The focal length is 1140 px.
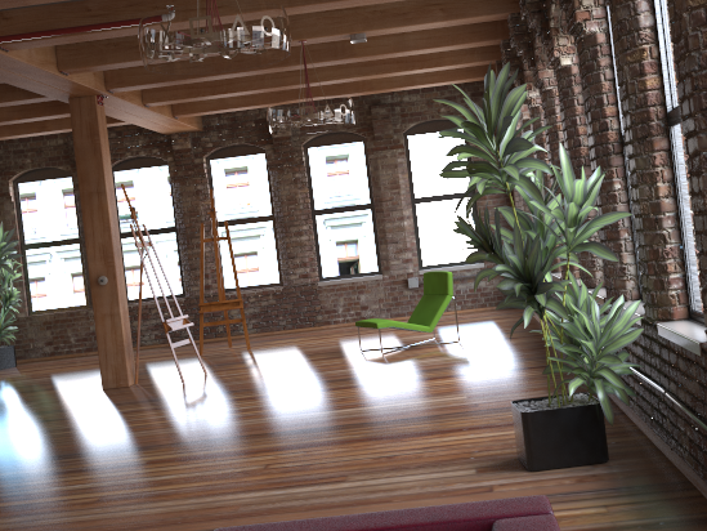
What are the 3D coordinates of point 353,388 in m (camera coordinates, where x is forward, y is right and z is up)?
(9.82, 0.00, -1.05)

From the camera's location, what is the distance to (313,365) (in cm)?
1201

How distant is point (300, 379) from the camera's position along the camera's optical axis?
1092 cm

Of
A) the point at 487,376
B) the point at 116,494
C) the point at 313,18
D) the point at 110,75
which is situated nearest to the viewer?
the point at 116,494

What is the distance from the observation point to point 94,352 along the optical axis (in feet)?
55.9

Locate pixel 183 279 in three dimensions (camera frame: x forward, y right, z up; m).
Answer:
(16.97, -2.51, -0.20)

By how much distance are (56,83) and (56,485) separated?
5.07 metres

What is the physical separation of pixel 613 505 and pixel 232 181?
41.2 ft

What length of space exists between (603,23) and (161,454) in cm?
403

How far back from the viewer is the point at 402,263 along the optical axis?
16641 millimetres

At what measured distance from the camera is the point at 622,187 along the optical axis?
714 cm

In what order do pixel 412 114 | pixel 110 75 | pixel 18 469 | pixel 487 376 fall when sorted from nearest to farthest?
pixel 18 469
pixel 487 376
pixel 110 75
pixel 412 114

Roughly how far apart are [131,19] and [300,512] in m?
4.26

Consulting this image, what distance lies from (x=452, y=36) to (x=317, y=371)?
12.1ft

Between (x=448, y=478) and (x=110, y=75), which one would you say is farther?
(x=110, y=75)

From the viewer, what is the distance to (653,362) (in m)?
6.00

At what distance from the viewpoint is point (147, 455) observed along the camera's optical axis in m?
7.72

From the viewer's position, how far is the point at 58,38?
29.6 feet

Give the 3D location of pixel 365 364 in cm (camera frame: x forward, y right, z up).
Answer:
(1156, 12, -99)

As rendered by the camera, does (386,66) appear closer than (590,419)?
No

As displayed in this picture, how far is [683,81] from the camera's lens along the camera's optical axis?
4.49 meters

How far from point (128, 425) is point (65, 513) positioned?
119 inches
